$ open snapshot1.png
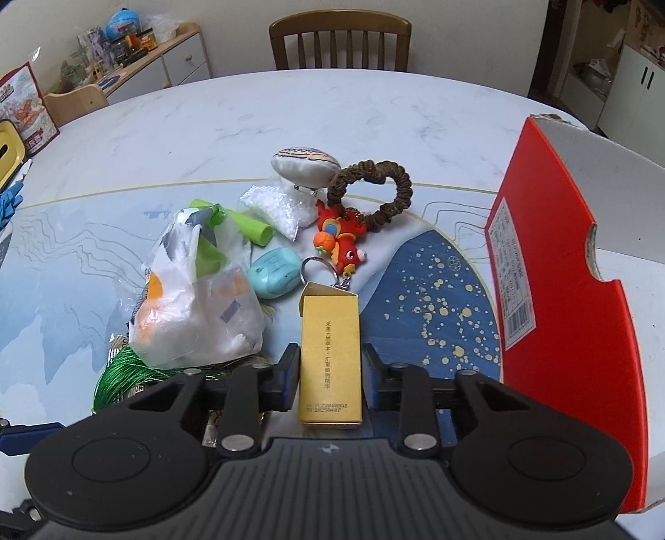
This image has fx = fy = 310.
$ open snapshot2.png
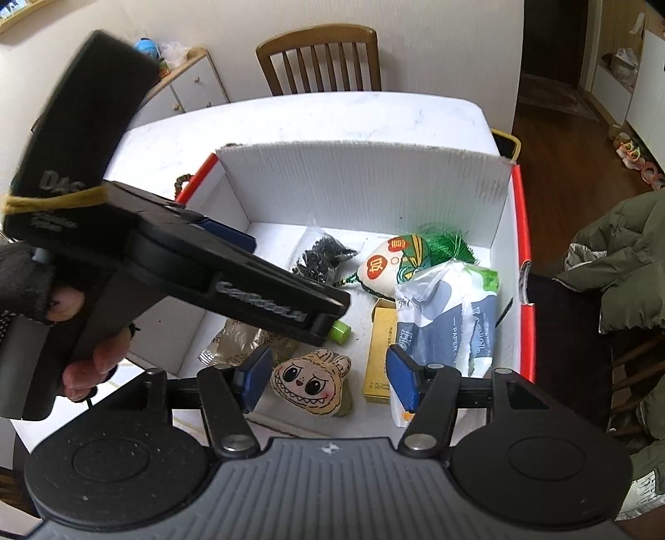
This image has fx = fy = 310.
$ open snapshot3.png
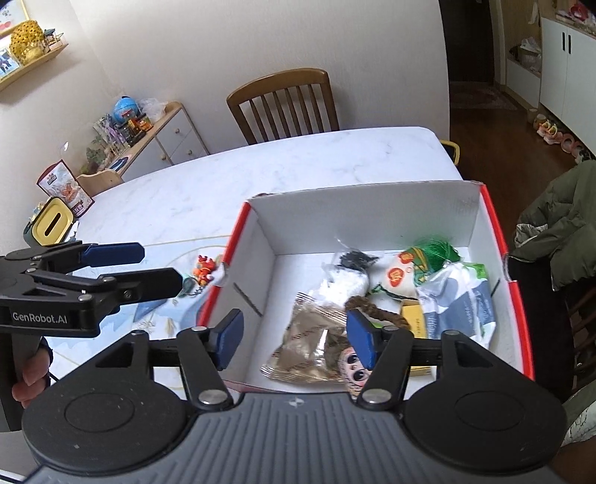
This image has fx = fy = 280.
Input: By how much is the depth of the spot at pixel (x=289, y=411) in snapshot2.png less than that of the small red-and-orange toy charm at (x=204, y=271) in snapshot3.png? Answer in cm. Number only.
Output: 18.8
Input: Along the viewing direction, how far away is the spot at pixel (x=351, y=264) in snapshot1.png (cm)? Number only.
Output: 21.3
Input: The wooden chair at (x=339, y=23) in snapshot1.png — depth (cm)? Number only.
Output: 75.4
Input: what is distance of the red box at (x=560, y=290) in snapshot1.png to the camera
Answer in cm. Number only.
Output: 12.0
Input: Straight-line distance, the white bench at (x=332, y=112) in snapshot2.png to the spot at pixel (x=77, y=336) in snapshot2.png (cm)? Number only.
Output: 50.7
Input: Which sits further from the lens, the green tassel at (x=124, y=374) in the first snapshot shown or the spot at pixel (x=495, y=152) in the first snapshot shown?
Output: spot at pixel (x=495, y=152) in the first snapshot shown
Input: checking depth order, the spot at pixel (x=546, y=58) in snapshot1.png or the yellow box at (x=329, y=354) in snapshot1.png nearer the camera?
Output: yellow box at (x=329, y=354) in snapshot1.png
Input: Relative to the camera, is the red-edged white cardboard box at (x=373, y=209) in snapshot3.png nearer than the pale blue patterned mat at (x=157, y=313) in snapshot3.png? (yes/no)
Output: yes
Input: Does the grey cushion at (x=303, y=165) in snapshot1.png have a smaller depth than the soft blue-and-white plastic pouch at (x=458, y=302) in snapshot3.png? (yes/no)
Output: yes
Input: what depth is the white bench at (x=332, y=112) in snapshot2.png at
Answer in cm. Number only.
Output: 48.7
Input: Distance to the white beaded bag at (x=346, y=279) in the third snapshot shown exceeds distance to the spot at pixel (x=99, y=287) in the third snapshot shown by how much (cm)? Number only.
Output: 19.1
